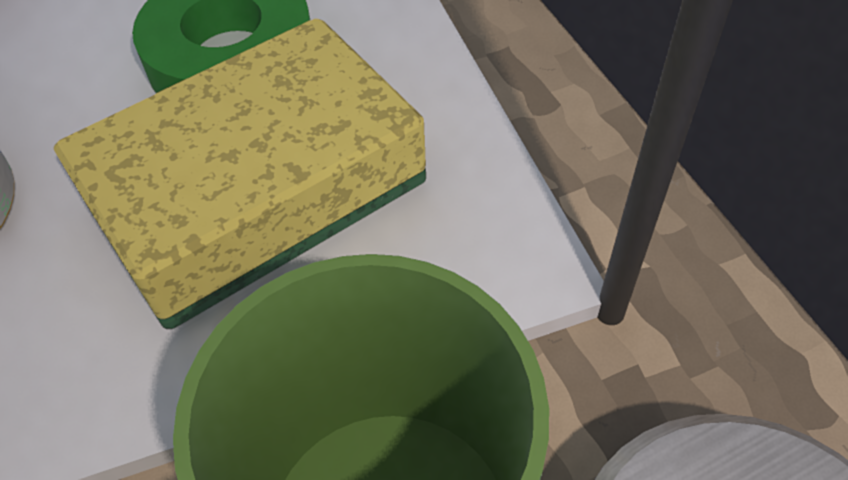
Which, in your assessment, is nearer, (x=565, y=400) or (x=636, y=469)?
(x=636, y=469)

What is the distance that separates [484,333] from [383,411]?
0.241 feet

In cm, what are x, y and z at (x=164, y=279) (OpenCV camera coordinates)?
(-7.7, 1.2, 23.8)

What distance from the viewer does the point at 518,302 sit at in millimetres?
260

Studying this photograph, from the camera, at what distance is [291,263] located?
27.1cm

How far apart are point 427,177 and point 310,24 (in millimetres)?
70

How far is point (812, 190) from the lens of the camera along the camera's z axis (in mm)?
581

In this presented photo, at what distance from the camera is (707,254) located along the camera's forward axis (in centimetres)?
27.9

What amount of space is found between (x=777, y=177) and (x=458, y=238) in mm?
426

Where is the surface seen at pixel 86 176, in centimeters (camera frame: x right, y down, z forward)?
(-10.6, -2.0, 25.3)

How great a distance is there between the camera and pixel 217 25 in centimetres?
33.7

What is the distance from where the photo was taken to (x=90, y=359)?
252 millimetres

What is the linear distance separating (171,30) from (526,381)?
8.73 inches

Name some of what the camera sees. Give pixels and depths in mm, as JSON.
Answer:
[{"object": "sponge", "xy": [245, 167], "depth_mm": 254}]

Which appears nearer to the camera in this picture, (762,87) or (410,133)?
(410,133)

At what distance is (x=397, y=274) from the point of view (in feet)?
0.587

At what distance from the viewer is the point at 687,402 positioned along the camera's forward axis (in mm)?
247

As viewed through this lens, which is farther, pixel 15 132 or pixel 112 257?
pixel 15 132
